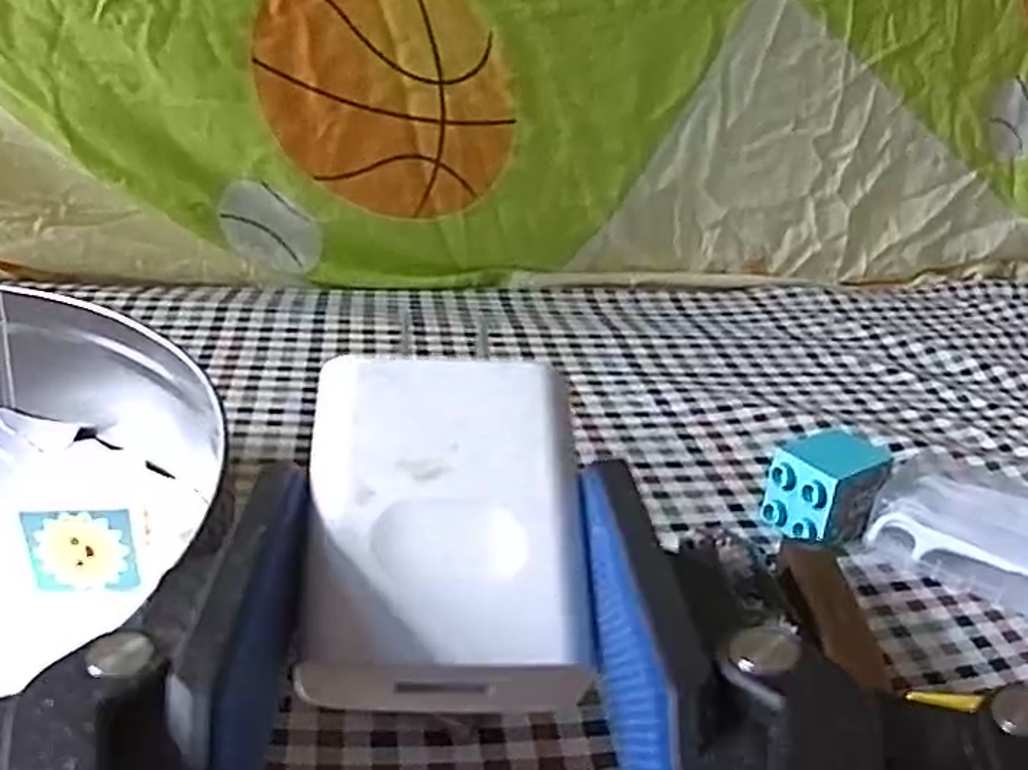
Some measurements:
Input: How wide must the gripper open to fit around the white power bank near column 446, row 562? Report lengths in mm. Answer in a sentence.
Output: It's about 35 mm across.
Input: Camera-to-white power bank near column 446, row 562 range? Report lengths in mm. Answer in a sentence.
Output: Its depth is about 106 mm.
Input: What's the distance to the blue studded cube near column 824, row 476 from the camera position? Report lengths in mm. Tell me briefly.
Output: Around 282 mm.
